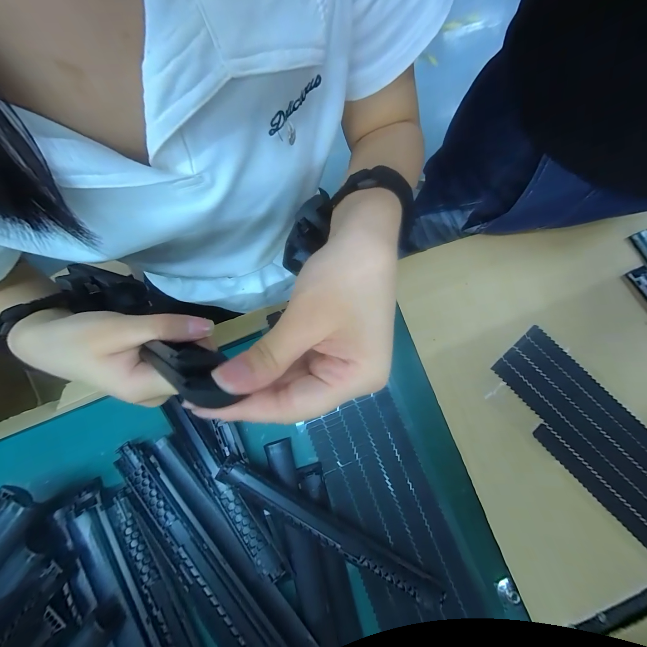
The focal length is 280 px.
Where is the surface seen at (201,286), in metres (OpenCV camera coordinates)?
(-0.158, -0.048, 0.360)

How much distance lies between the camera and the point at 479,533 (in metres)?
0.277

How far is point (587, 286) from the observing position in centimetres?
33.6

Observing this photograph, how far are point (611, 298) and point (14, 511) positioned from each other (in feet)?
2.084

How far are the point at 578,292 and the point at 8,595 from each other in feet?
2.066

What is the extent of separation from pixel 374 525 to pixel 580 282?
36.5 centimetres

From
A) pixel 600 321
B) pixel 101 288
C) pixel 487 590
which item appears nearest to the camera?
pixel 101 288

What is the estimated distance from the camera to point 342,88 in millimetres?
193

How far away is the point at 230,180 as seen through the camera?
184 millimetres

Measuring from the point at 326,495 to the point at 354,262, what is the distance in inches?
9.98

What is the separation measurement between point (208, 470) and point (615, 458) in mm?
419

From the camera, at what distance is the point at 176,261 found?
0.276m

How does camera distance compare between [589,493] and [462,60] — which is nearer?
[589,493]

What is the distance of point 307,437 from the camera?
29.0 centimetres

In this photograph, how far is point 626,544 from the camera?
0.890ft

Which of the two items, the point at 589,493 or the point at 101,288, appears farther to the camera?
the point at 589,493

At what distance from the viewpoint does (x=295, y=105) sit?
0.172m

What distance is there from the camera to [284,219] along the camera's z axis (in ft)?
0.841

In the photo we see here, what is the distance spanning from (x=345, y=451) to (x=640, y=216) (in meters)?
0.473

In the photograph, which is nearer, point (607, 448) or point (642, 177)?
point (642, 177)

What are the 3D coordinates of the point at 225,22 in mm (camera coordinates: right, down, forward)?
(-40, -124, 115)

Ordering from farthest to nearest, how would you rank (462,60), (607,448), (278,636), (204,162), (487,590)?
(462,60)
(607,448)
(487,590)
(278,636)
(204,162)

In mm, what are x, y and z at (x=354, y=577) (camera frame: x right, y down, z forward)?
(29, 241, 264)
